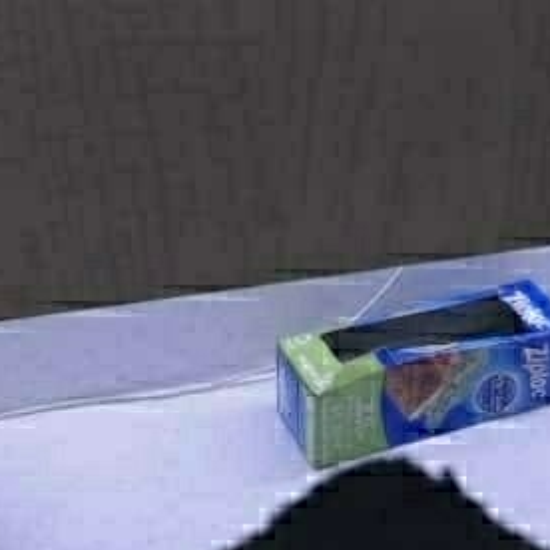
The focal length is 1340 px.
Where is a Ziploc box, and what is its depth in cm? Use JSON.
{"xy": [337, 397], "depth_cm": 74.4}
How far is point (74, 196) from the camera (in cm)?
69.8
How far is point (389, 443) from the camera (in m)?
0.783
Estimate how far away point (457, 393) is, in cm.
77.9
